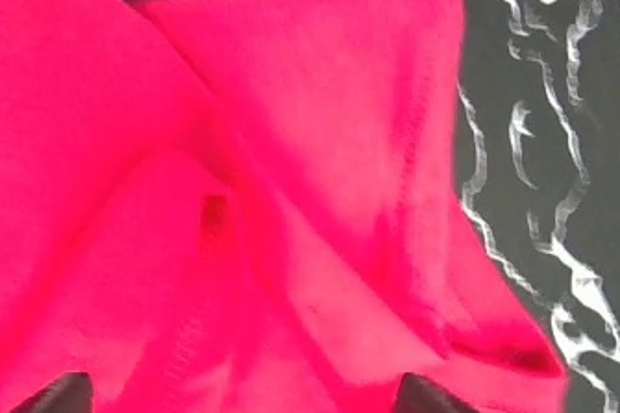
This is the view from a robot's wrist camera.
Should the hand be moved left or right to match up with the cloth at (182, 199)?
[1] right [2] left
[2] left
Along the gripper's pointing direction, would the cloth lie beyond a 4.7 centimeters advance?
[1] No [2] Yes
[2] Yes
